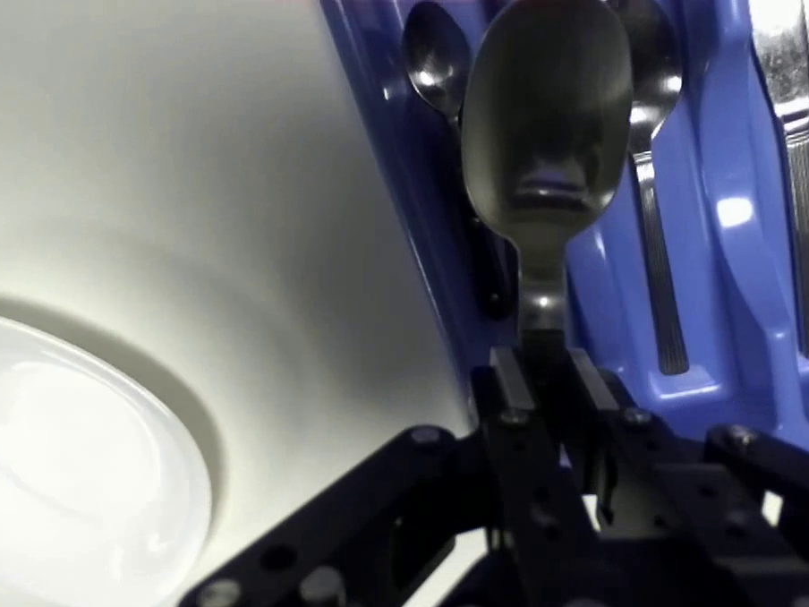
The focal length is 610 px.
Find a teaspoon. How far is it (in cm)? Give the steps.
Position in the image: (546, 166)
Endpoints: (461, 155), (620, 171)
Size in the image = √((620 - 461)² + (171 - 155)²) = 160 px
Real size ≈ 4.2 cm
Depth = focal length · real size / size in the image = 610 · 4.2 / 160 = 16.0 cm
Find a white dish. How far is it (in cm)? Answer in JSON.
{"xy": [55, 465], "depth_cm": 40.4}
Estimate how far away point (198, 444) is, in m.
0.384
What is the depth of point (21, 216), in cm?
33.3
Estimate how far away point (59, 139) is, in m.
0.312
